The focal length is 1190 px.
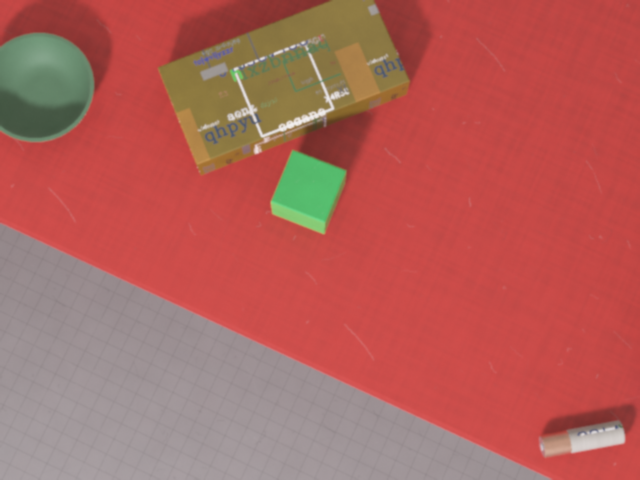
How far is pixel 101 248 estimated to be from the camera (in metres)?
0.987

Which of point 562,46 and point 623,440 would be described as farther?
point 562,46

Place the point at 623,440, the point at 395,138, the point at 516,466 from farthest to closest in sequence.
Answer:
the point at 516,466 → the point at 395,138 → the point at 623,440

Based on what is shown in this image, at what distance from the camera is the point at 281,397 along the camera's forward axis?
1570mm

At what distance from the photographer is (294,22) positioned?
0.987 m

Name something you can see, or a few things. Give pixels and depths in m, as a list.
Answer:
- bowl (43,87): 1.009 m
- block (308,191): 0.950 m

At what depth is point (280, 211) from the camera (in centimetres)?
97.1

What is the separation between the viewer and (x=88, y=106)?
0.981 meters

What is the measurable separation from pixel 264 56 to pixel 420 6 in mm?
150

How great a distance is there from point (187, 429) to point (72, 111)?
26.14 inches

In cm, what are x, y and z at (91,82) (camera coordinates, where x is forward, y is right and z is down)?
(98.4, -18.9, -13.0)

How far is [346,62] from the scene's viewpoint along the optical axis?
981 millimetres

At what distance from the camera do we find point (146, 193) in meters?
0.997

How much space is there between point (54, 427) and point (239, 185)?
0.693 meters

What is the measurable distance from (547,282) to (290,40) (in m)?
0.292

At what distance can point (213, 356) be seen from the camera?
1580 millimetres

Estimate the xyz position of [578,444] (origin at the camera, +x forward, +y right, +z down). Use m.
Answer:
(0.942, 0.205, 0.162)

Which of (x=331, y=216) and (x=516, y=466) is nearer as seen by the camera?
(x=331, y=216)
